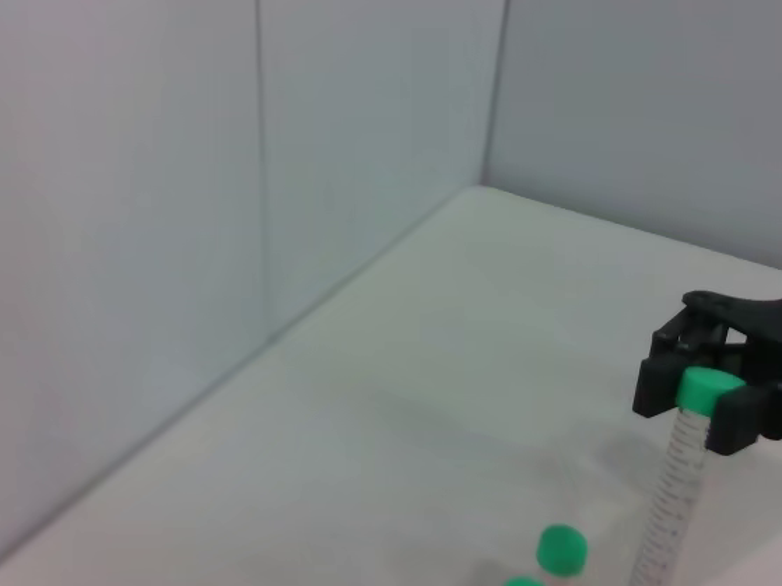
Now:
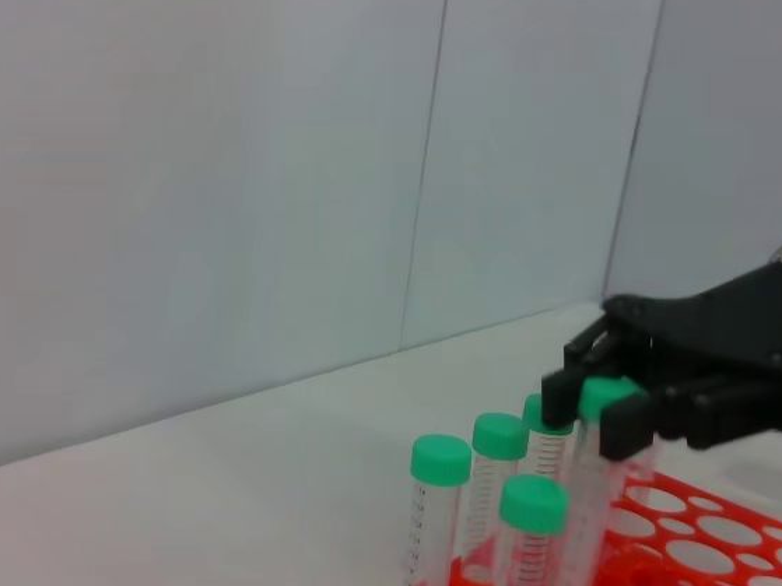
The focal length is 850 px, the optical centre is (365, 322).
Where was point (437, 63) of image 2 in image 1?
[255, 44]
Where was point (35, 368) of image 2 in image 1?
out of view
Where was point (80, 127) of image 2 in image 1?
out of view
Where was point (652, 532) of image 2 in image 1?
out of view
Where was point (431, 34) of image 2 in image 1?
[242, 14]
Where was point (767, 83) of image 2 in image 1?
out of view
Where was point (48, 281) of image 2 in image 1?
out of view
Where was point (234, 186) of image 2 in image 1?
[14, 310]
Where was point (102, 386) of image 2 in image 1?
out of view
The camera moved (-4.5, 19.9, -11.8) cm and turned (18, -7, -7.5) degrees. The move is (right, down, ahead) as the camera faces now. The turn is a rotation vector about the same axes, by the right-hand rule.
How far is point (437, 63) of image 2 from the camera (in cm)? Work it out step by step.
In image 1: (255, 44)
Lens distortion: small
Without the rotation = (255, 44) rotated by (-18, 7, 7.5) degrees = (381, 316)
Disparity in y = 316 - 63 = 253 px
Pixels from centre = 316 - 322 = -6 px
Depth = (focal length * move down - pixels from centre * move ahead) / disparity = (850 * 19.9 - (-6) * (-11.8)) / 253 = (16915 - 70.8) / 253 = 16844.2 / 253 = 66.6 cm
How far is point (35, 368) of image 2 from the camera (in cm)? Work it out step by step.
In image 1: out of view, so can't triangulate
Depth: about 48.5 cm
